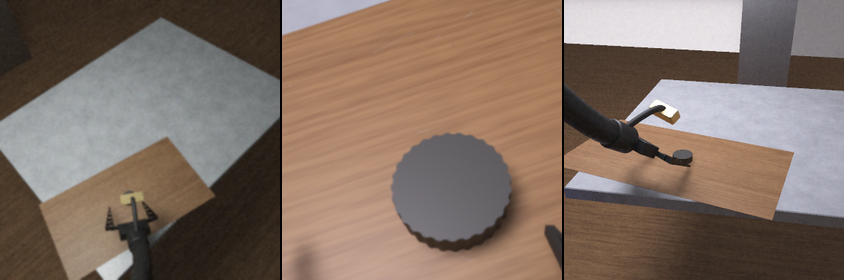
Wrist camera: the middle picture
Taking 0.08 meters as the threshold, is the cap at x=452, y=192 beyond it from the camera?
[A] Yes [B] No
=> [A]
So how much further back is the spot at pixel x=352, y=20 than the spot at pixel x=323, y=173, then?
[A] 0.10 meters [B] 0.17 meters [C] 0.06 meters
=> [C]
depth from camera for the spot at pixel x=512, y=115
[A] 0.09 meters [B] 0.17 meters
=> [B]
